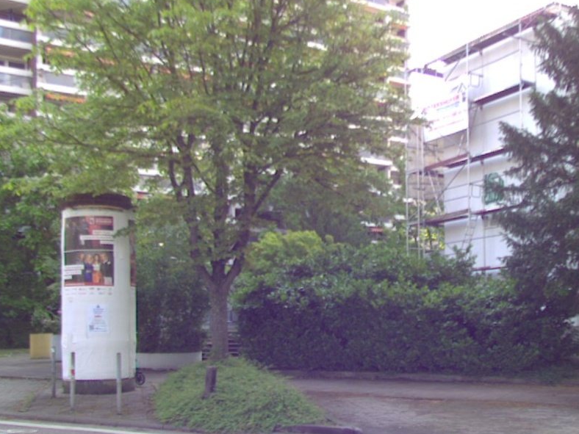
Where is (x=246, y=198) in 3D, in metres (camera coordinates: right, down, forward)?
(-0.85, -0.34, 14.97)

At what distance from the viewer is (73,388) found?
14.4 metres

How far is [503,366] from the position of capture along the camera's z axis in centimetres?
1538

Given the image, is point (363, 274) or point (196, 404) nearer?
point (196, 404)

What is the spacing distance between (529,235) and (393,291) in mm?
10037

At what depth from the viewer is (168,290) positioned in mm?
20450

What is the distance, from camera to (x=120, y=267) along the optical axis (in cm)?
1514

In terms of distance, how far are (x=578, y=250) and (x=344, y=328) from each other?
6.07m

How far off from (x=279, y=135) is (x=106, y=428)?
196 inches

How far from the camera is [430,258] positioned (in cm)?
1981

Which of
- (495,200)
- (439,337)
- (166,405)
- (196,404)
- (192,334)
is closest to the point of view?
(196,404)

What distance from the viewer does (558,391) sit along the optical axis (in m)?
12.7

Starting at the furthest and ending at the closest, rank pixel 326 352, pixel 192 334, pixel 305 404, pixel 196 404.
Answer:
1. pixel 192 334
2. pixel 326 352
3. pixel 196 404
4. pixel 305 404

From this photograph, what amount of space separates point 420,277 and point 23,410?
29.6 ft

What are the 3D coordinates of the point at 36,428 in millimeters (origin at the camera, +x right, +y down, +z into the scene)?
(-3644, 2974, 10579)

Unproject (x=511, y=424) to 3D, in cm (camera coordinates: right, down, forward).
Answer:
(302, 274, 957)

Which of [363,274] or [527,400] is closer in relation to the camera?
[527,400]

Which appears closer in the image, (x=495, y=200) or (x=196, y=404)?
(x=196, y=404)

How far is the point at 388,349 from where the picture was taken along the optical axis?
16999mm

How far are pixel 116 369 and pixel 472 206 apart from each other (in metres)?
16.6

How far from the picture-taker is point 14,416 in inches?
488

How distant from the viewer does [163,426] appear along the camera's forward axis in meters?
10.8

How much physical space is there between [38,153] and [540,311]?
83.9 ft
